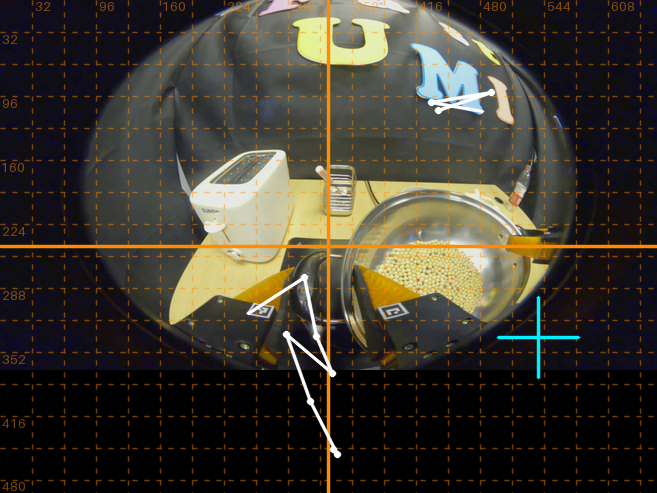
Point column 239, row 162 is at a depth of 32.1 cm.
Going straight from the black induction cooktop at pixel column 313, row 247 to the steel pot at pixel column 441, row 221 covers 21.6 cm.
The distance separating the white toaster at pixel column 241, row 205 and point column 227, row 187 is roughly 5.1 cm.
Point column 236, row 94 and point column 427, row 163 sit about 76.6 cm from each other.
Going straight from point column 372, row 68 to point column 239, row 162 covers 51.0 cm.
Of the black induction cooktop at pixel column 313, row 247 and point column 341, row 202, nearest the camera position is the black induction cooktop at pixel column 313, row 247.
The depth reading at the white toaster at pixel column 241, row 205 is 19.4 cm.
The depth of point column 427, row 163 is 55.9 cm.
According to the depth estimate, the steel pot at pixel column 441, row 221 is 21.2 cm from the camera.
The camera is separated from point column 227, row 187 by 21.5 cm.
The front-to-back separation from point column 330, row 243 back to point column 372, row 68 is 12.4 cm.
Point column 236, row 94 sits 40.6 cm from the camera.
